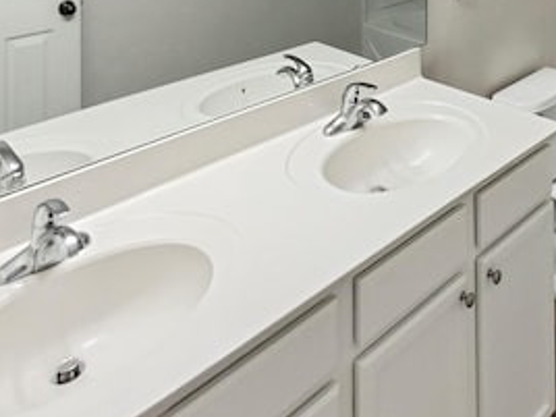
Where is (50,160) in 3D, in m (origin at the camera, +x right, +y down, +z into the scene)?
(-0.42, -0.10, 1.47)

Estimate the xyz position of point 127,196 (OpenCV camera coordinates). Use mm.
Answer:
(-294, -33, 1536)

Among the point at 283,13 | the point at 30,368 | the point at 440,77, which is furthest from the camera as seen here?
the point at 440,77

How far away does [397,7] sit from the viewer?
204 centimetres

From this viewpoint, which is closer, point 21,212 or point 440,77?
point 21,212

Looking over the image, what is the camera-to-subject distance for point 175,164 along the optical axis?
63.0 inches

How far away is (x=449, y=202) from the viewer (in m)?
1.36

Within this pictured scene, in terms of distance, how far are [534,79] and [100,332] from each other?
1803 mm

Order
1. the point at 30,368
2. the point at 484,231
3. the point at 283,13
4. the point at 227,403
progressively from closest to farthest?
the point at 227,403, the point at 30,368, the point at 484,231, the point at 283,13

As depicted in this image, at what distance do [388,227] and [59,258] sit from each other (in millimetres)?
558

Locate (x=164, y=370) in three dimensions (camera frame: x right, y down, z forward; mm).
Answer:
(-138, 205, 1009)

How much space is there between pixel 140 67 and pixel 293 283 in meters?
0.67

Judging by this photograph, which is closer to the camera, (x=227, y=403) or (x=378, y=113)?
(x=227, y=403)

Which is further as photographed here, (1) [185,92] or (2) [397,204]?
(1) [185,92]

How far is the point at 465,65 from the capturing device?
232 cm

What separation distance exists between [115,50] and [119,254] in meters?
0.46

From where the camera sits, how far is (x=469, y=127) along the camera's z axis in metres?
1.74

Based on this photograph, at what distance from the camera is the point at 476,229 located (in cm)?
148

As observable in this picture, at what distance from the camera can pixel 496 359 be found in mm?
1599

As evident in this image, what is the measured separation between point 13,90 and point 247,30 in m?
0.55

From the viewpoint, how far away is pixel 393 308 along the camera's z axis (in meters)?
1.31

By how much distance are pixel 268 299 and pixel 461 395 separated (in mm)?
614

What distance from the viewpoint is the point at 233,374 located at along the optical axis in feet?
3.50
